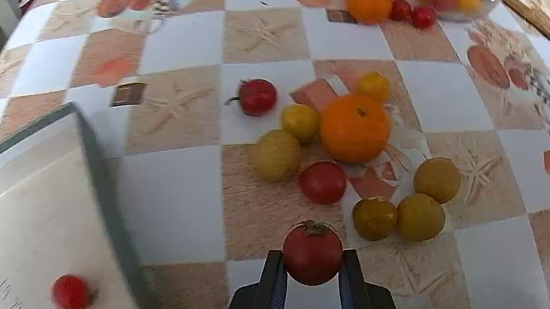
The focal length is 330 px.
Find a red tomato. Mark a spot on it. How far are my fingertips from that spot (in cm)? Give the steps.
Where the fingertips would meet: at (312, 261), depth ≈ 13.1 cm
Red tomato: at (313, 251), depth ≈ 10.7 cm
Ahead = object depth - fingertip depth = 10.7 - 13.1 = -2.4 cm
Right of the fingertips ≈ 0.0 cm
Down from the fingertips ≈ -1.0 cm
Distance = √(ahead² + right² + down²) = √((-2.4)² + 0.0² + (-1.0)²) = 2.6 cm
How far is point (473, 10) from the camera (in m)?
0.242
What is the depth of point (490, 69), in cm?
24.2
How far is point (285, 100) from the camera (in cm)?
19.9
